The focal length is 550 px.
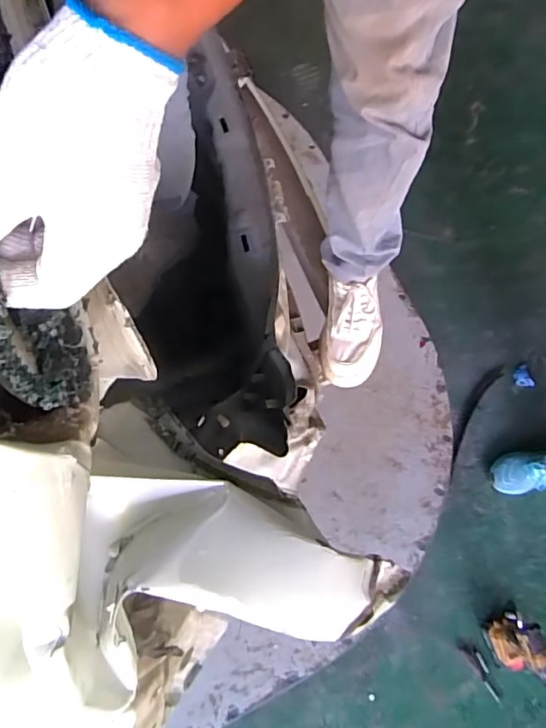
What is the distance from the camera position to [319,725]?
133.3cm

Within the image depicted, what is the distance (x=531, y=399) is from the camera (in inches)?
66.45

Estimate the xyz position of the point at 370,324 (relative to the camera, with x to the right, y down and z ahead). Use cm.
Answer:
(16.5, -6.6, 93.0)

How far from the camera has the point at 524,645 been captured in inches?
47.98

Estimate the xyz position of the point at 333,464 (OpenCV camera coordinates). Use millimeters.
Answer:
(154, 254, 1392)

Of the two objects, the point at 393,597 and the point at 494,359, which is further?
the point at 494,359

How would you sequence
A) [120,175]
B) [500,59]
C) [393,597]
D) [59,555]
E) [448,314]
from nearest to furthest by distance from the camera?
[120,175], [59,555], [393,597], [448,314], [500,59]

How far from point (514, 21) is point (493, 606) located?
2.15 metres

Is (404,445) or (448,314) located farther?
(448,314)

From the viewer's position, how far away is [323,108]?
1.89 metres

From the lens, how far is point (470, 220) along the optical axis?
1911 millimetres

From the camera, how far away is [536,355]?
1701mm

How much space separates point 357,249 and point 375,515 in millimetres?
780

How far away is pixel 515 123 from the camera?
2002 mm

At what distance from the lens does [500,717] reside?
53.49 inches

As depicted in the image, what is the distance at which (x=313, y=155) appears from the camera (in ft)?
5.79

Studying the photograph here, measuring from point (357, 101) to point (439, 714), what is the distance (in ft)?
4.68

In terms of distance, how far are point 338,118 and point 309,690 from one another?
51.31 inches

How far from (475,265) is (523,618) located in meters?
1.06

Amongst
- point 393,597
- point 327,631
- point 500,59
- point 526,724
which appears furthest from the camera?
point 500,59

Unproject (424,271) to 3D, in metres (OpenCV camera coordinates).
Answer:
(0.494, -0.301, 1.786)

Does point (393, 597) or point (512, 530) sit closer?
point (393, 597)

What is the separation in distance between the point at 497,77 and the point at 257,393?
2034 mm
